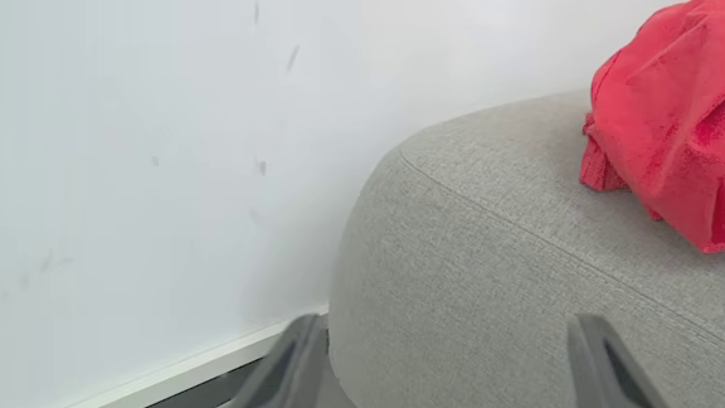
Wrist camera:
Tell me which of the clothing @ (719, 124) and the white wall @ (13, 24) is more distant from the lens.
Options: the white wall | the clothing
the white wall
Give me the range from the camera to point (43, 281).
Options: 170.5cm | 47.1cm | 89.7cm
47.1cm
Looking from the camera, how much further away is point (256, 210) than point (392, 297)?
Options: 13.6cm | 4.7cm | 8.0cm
13.6cm
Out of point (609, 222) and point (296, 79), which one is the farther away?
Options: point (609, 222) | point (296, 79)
point (296, 79)
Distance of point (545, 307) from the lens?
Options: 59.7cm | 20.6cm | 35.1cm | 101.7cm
35.1cm
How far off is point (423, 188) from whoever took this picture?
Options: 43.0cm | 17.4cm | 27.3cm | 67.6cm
43.0cm
